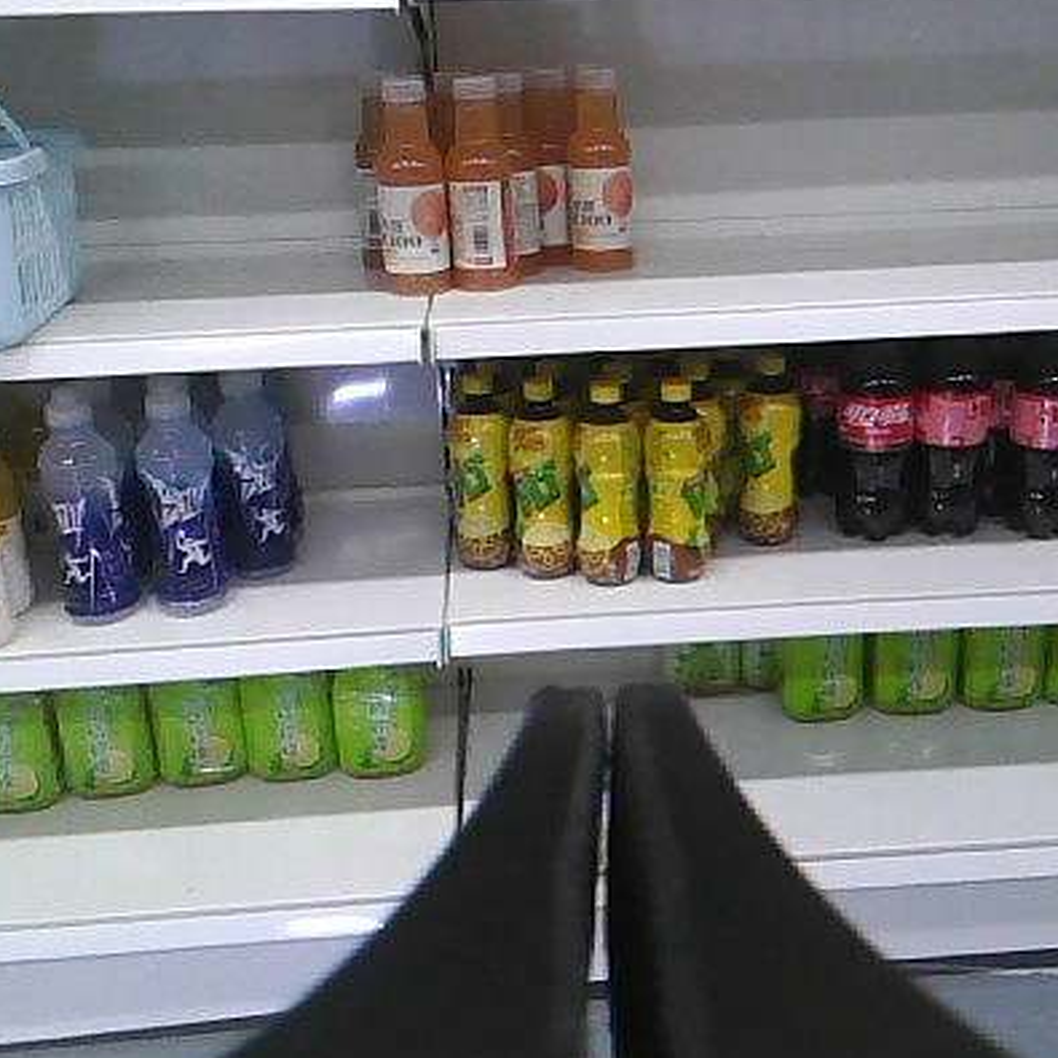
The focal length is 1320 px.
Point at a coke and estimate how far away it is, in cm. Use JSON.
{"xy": [874, 405], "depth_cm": 135.6}
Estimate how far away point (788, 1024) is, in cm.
6.7
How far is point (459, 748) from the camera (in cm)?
152.1
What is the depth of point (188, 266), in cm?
141.9
